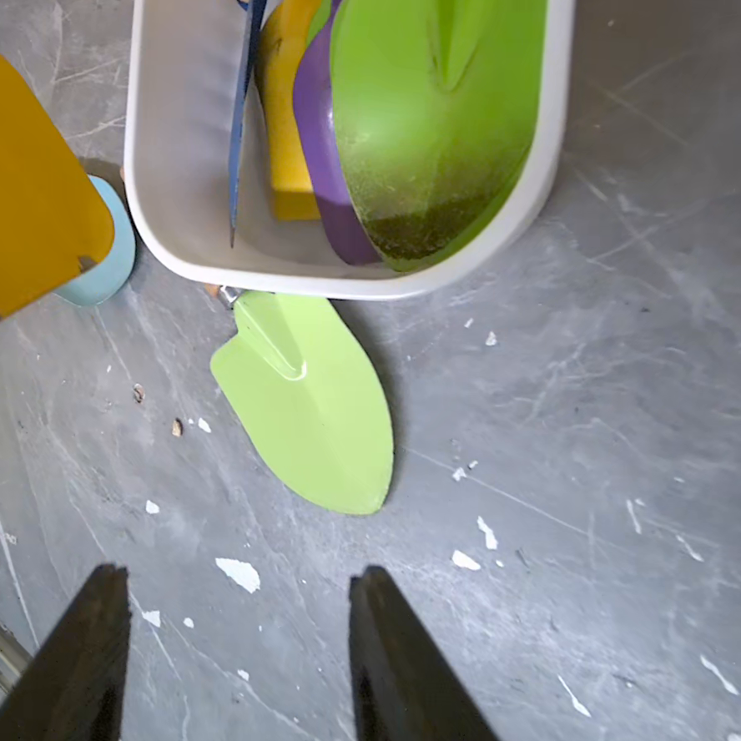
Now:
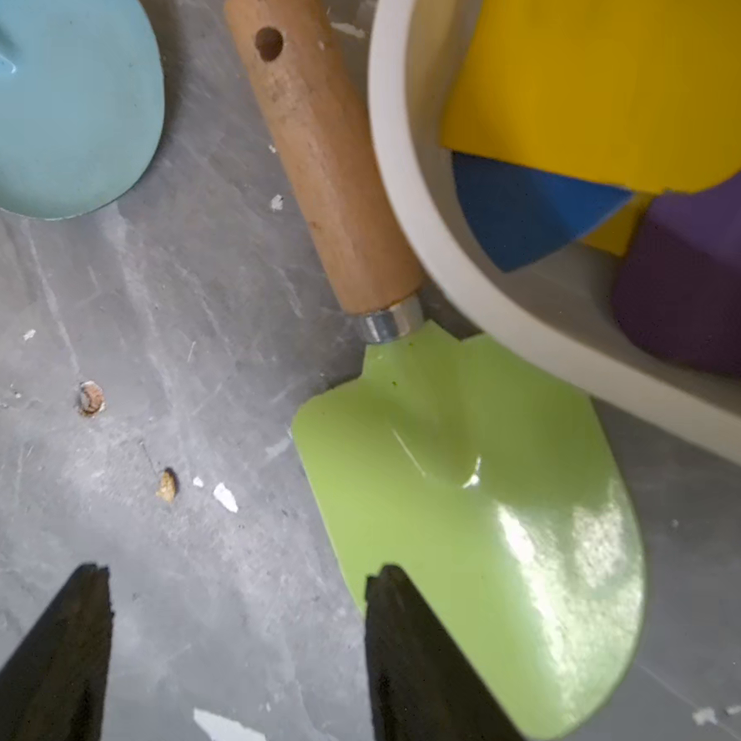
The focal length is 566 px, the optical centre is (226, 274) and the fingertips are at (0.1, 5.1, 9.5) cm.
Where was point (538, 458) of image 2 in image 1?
[325, 345]
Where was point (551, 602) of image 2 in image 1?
[350, 426]
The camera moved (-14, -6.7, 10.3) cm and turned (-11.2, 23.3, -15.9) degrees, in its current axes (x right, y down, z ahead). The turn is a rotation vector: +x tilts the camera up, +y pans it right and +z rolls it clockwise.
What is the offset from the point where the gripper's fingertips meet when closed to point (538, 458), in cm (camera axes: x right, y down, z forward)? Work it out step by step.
In image 1: (325, 345)
Lens distortion: small
Without the rotation = (325, 345) rotated by (11.2, -23.3, 15.9) degrees = (86, 226)
Parallax in x = 86 - 538 = -452 px
Pixels from centre = 86 - 226 = -140 px
Depth = (focal length * move right - pixels from centre * move ahead) / parallax = (566 * (-14) - (-140) * 10.3) / (-452) = (-7924 - (-1442)) / (-452) = -6482 / (-452) = 14.3 cm
Right of the camera: about 7.9 cm
Down from the camera: about 4.3 cm
Offset = (right, down, depth) - fingertips = (7.9, 4.3, 14.3) - (0.1, 5.1, 9.5) = (7.8, -0.8, 4.8) cm
Between the fingers? no
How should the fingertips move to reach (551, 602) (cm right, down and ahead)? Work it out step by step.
In image 1: (350, 426)
Lens distortion: small
Without the rotation = (350, 426) rotated by (11.2, -23.3, 15.9) degrees = (88, 308)
Parallax in x = 88 - 551 = -463 px
Pixels from centre = 88 - 226 = -138 px
Depth = (focal length * move right - pixels from centre * move ahead) / parallax = (566 * (-14) - (-138) * 10.3) / (-463) = (-7924 - (-1421.4)) / (-463) = -6502.6 / (-463) = 14.0 cm
Right of the camera: about 8.1 cm
Down from the camera: about 7.6 cm
Offset = (right, down, depth) - fingertips = (8.1, 7.6, 14.0) - (0.1, 5.1, 9.5) = (8.0, 2.5, 4.5) cm
Between the fingers? no
